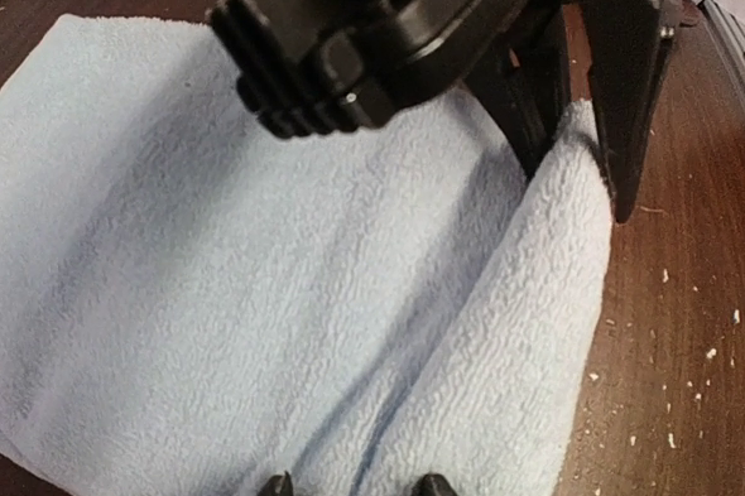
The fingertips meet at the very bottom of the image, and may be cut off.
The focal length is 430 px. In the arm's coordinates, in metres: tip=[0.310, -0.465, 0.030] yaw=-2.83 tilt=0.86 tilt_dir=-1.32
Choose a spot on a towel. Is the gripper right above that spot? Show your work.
Towel: at (193, 306)
Going straight down, the gripper lands at: (356, 495)
Error right in the image: about -0.045 m
Error up in the image: about 0.048 m
Image right, in the arm's axes = (cos(yaw), sin(yaw)) = (cos(-2.83), sin(-2.83)) = (-0.952, -0.307)
Image up, in the arm's axes = (-sin(yaw), cos(yaw)) = (0.307, -0.952)
Move = error right * image right + error up * image up = -0.045 * (-0.952, -0.307) + 0.048 * (0.307, -0.952) = (0.058, -0.032) m
Goal = tip + move = (0.310, -0.465) + (0.058, -0.032) = (0.368, -0.497) m
Length of the move = sqrt(0.058^2 + (-0.032)^2) = 0.066 m
Lined up (within 0.02 m)? 0.066 >= 0.02, so no
